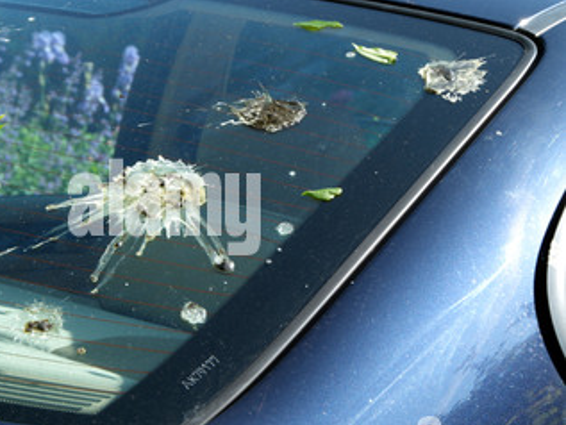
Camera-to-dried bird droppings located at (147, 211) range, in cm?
138cm

